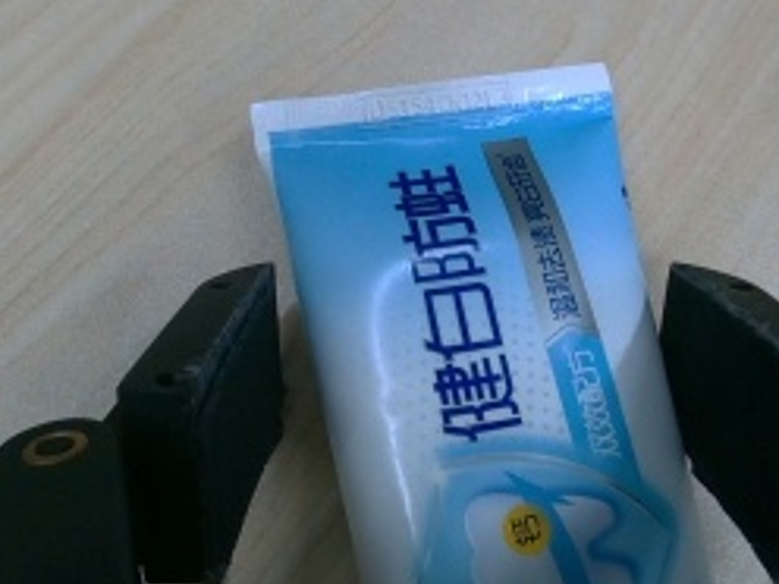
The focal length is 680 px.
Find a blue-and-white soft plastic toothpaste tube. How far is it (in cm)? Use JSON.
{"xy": [450, 180], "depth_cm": 10.0}
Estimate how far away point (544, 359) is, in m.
0.089
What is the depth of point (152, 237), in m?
0.114
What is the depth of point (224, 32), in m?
0.123
